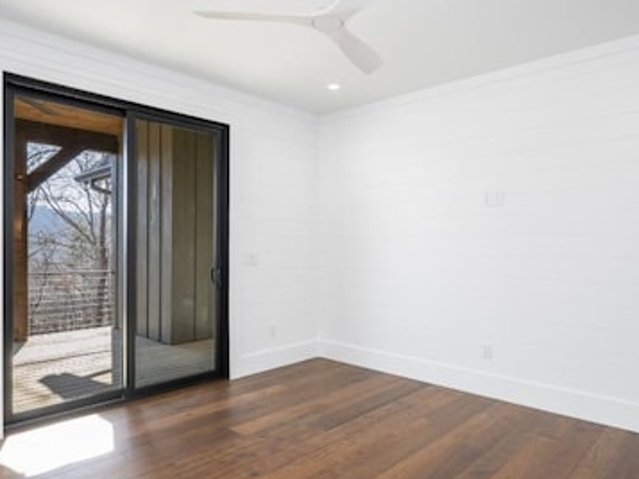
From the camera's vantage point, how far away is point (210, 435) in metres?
3.27

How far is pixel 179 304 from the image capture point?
526 cm

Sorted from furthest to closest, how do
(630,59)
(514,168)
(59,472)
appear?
(514,168) → (630,59) → (59,472)

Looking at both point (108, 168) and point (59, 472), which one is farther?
point (108, 168)

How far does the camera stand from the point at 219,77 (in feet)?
14.0

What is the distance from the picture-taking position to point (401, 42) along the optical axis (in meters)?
3.45

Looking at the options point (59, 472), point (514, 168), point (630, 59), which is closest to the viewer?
point (59, 472)

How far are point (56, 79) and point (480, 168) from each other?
3.39m

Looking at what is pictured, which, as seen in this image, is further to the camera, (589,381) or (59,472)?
(589,381)

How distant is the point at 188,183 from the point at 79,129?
1.31 metres

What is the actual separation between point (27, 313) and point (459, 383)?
3607 millimetres

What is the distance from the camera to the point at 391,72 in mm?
4047

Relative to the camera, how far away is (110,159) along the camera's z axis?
4.07 m

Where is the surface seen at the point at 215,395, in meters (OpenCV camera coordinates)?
(-0.88, 1.35, 4.11)

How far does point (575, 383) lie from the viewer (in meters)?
3.52

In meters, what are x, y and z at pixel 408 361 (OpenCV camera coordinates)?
(0.87, 1.19, 4.56)

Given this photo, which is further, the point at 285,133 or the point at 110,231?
the point at 285,133

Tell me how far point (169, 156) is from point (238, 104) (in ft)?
3.23

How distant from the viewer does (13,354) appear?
352 centimetres

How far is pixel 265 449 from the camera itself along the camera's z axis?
3.04m

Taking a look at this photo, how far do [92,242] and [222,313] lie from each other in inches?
52.4

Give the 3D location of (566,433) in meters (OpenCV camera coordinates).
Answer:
(1.72, 1.35, 3.22)

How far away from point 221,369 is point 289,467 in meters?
1.97
